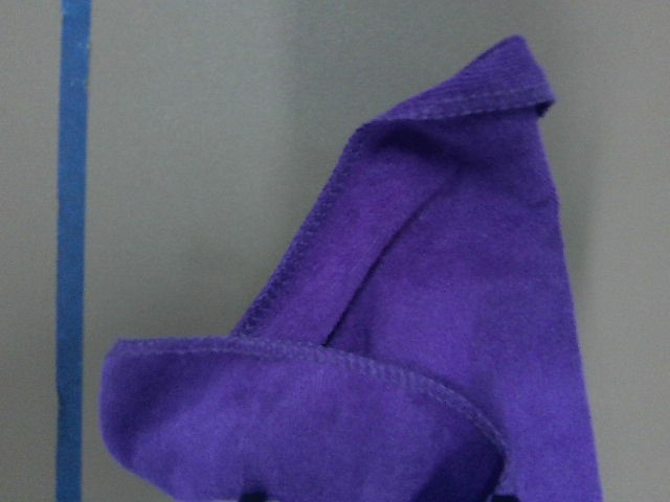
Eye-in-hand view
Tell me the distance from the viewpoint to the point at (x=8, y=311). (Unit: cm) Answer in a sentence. The estimated depth of the point at (x=8, y=311) from the camera is 18.0 centimeters.
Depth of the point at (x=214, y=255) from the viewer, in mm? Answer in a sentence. Along the camera's viewing axis, the point at (x=214, y=255) is 180 millimeters out.
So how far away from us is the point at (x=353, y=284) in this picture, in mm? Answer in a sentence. The distance from the camera to the point at (x=353, y=284) is 167 millimeters.
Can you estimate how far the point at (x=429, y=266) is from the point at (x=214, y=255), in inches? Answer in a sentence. In the real scene, the point at (x=214, y=255) and the point at (x=429, y=266) are separated by 3.1 inches, point to point.
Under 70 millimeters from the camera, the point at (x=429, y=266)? no
